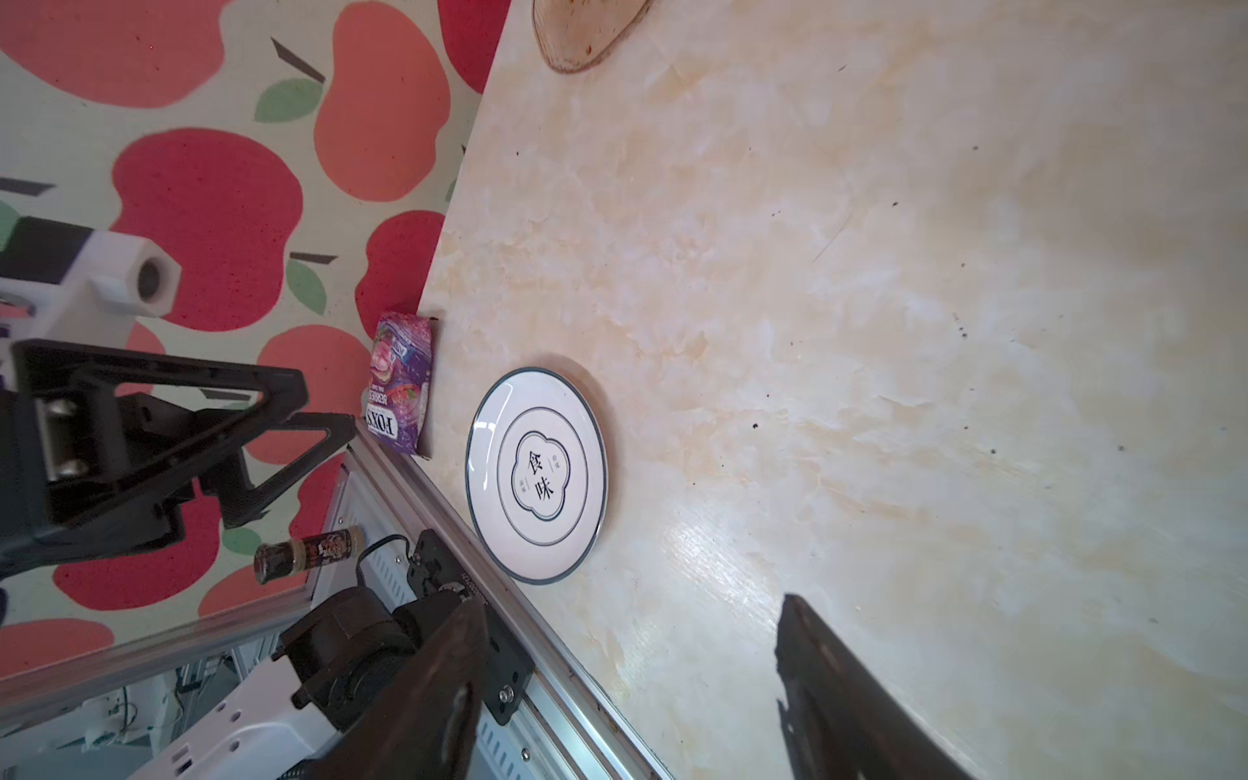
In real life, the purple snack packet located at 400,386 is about 0.145 meters long.
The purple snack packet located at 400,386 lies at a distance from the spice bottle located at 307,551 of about 0.231 meters.
